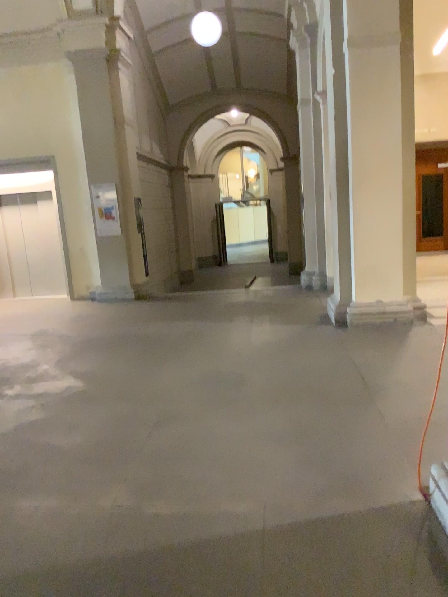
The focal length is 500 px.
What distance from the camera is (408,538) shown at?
7.07 ft

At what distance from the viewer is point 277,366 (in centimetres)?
462

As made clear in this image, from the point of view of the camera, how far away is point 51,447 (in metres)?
3.28

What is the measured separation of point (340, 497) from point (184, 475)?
2.86ft

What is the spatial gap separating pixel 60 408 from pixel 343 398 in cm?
222

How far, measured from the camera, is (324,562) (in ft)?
6.75

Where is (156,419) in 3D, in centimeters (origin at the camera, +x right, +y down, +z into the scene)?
(-49, 93, 362)

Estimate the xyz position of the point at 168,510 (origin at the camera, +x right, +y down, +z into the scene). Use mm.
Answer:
(-277, 1105, 2500)

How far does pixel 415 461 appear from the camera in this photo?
2.52m

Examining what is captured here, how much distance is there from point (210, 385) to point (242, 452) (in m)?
1.28

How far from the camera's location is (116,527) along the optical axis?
240 cm

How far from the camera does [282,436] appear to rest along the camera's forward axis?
126 inches

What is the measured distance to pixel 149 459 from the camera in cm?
303

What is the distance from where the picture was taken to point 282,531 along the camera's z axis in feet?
7.44

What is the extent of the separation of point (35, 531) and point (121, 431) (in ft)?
3.56

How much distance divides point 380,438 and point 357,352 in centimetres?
181

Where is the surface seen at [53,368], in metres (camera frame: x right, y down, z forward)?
(-1.70, 0.77, 4.97)
